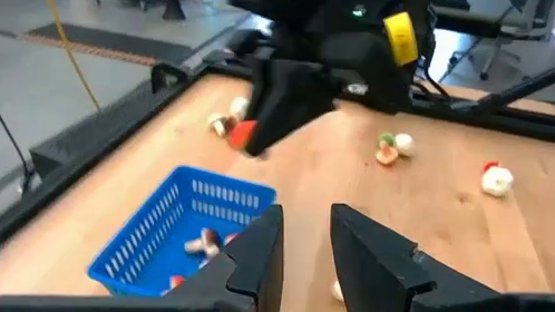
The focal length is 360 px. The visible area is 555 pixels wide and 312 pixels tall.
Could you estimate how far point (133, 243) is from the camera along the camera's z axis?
1.044ft

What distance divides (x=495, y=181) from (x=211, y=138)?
15.49 inches

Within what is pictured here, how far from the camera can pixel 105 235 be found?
370 mm

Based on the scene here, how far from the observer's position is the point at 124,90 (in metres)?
2.412

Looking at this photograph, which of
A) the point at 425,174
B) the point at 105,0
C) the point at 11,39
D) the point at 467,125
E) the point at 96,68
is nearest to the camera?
the point at 425,174

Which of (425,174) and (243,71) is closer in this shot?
(425,174)

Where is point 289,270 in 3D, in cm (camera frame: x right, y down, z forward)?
(1.1, 11.4, 35.7)

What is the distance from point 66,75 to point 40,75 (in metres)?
0.167

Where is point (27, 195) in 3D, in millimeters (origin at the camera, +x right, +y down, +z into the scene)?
(-270, 43, 382)

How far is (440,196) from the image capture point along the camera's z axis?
1.553ft

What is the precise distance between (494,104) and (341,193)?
0.361 m

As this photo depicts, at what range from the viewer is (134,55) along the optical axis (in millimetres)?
2886

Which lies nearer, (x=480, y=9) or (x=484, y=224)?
(x=484, y=224)

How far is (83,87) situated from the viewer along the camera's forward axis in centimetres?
239.5

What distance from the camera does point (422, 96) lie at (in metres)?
0.679

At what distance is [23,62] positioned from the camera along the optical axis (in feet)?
8.646

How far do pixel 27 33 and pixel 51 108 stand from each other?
1446 millimetres

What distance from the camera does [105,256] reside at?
0.934ft

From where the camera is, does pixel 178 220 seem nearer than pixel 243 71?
Yes

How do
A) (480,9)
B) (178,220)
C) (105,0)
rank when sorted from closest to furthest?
1. (178,220)
2. (480,9)
3. (105,0)

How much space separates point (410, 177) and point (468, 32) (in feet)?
2.688

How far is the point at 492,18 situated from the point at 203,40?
263.8 cm

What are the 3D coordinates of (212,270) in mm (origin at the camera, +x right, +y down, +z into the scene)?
(-12, 21, 65)
